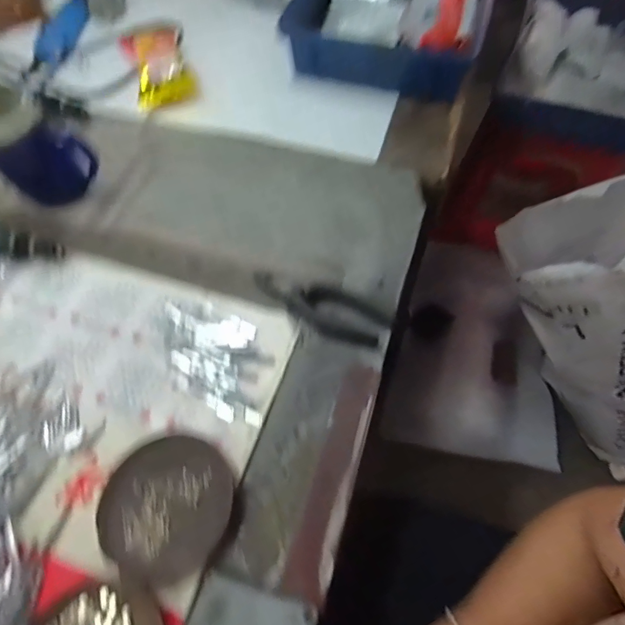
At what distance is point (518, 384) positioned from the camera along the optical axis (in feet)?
3.17

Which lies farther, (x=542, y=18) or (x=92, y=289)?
(x=542, y=18)

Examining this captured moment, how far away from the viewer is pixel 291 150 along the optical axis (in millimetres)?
586

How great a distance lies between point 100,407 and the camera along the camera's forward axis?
418 mm

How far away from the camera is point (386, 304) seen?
0.44 meters

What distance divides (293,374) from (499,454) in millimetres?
744

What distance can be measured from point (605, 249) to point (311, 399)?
74.7cm

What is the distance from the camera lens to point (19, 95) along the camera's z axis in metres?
0.46

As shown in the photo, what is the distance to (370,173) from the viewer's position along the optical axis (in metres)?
0.54

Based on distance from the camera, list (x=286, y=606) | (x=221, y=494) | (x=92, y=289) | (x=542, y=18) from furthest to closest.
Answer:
(x=542, y=18), (x=92, y=289), (x=221, y=494), (x=286, y=606)

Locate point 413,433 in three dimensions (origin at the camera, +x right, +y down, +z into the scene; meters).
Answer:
(0.247, 0.296, 0.982)

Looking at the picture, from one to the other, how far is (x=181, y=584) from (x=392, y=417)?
73.1 cm

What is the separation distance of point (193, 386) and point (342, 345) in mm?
157

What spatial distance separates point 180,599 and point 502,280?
90.9cm

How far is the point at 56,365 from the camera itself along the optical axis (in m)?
0.44

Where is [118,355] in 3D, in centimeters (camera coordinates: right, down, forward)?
(-20.8, 4.6, 44.5)

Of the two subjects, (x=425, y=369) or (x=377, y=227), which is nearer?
(x=377, y=227)

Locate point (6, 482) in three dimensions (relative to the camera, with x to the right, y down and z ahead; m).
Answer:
(-0.277, 0.155, 0.382)

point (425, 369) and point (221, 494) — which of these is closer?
point (221, 494)

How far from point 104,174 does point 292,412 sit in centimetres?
42.4

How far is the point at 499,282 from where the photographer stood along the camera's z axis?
0.97m

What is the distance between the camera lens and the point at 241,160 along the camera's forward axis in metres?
0.58

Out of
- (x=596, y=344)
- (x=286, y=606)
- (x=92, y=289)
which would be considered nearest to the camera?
(x=286, y=606)
